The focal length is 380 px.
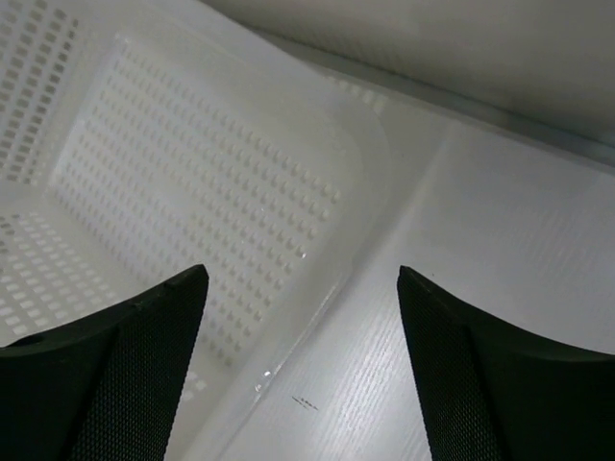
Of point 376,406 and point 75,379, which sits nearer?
point 75,379

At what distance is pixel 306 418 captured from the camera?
0.282 meters

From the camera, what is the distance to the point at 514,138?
0.234m

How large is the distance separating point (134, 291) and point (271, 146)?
183mm

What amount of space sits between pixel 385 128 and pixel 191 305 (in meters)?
0.185

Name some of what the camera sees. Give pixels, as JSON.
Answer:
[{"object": "white plastic mesh basket", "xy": [193, 192]}]

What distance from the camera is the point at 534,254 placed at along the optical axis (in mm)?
229

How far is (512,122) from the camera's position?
0.769ft

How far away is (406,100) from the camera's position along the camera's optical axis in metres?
0.257

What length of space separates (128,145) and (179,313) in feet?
0.883

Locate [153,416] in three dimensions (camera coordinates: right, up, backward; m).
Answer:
(-0.045, -0.053, -0.104)

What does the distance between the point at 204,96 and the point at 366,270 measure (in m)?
0.193

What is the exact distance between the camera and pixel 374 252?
0.264 metres

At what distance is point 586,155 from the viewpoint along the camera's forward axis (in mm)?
221

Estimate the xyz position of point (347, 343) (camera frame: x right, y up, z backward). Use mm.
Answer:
(23, -83, -271)

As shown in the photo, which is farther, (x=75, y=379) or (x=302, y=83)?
(x=302, y=83)

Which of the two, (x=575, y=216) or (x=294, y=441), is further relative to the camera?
(x=294, y=441)

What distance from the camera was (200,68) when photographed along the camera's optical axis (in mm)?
311
